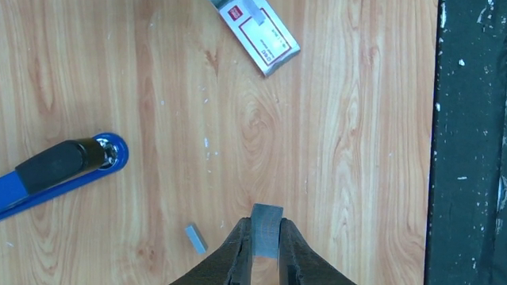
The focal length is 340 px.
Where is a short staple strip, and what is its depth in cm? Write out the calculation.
Position in the image: (266, 229)
Opposite edges: (262, 256), (268, 205)
Size in the image = sqrt((268 - 262)**2 + (256 - 205)**2) = 51 px
True size ~ 2.2 cm
Depth = focal length * true size / size in the image = 340 * 2.2 / 51 = 14.7 cm
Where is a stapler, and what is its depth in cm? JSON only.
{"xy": [37, 177], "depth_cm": 26.9}
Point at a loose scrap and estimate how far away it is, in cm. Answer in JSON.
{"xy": [196, 238], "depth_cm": 32.2}
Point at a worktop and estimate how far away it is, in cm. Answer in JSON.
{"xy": [339, 152], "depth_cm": 32.3}
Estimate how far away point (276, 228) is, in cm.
14.2
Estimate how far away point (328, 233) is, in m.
0.334
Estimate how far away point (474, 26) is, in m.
0.305
